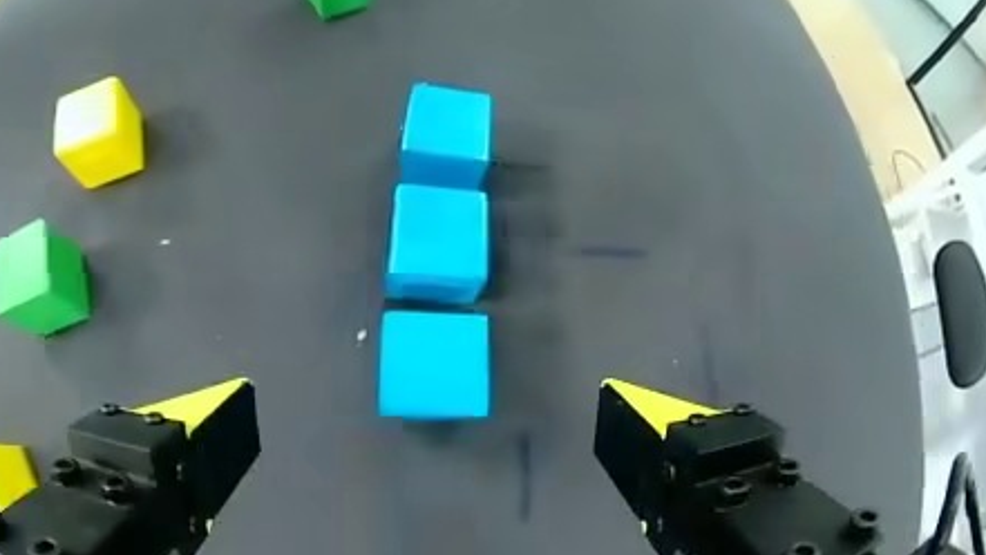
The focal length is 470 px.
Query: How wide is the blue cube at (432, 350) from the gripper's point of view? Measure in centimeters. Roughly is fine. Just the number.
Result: 3
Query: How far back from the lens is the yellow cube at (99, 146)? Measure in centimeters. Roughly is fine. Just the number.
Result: 15
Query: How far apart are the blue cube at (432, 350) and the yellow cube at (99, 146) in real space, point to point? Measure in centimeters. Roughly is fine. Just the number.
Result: 15
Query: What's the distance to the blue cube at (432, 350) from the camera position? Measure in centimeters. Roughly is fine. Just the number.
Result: 13
